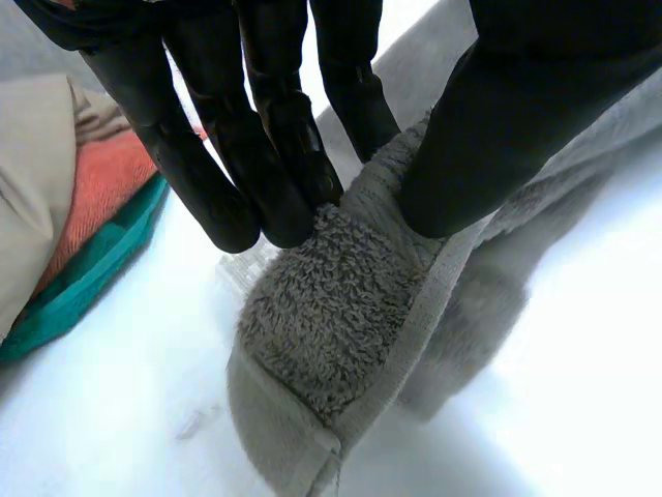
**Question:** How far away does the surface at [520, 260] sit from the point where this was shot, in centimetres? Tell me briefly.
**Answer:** Approximately 18.0cm.

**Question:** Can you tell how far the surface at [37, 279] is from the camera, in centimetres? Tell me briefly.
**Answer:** Estimated at 26.3cm.

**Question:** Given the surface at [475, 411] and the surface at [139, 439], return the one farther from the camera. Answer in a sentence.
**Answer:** The surface at [139, 439] sits farther back.

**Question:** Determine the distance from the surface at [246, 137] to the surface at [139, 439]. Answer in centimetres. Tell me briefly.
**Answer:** Close to 18.4cm.

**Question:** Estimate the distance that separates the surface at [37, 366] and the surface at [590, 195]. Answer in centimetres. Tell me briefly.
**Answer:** Around 33.7cm, point to point.

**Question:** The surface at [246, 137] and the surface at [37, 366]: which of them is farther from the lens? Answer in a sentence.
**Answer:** The surface at [37, 366] is the more distant one.

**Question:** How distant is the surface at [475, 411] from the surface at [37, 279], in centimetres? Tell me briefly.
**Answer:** Best guess: 27.3cm.

